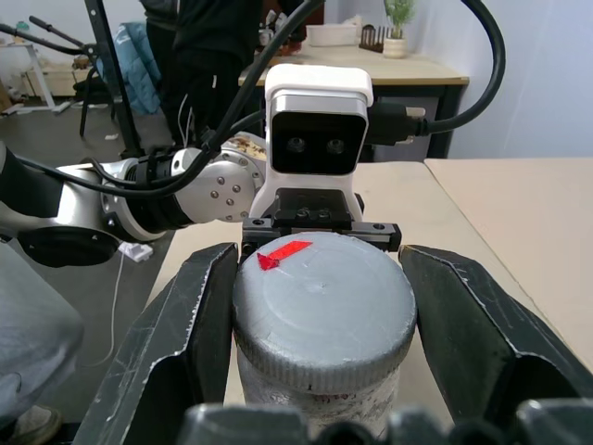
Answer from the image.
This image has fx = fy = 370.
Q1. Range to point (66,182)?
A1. approximately 0.271 metres

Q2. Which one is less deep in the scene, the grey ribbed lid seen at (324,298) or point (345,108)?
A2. the grey ribbed lid seen at (324,298)

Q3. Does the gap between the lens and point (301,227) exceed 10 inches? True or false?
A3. false

